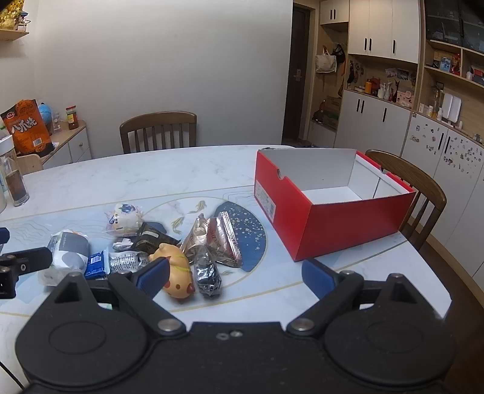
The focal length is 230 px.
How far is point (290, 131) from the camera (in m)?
3.260
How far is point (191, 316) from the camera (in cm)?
26.0
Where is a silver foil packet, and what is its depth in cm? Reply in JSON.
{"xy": [214, 233], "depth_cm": 33.2}
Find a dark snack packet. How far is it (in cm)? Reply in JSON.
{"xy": [207, 277], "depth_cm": 27.7}
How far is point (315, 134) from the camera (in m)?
2.994
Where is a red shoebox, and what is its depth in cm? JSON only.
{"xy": [338, 192], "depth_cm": 53.8}
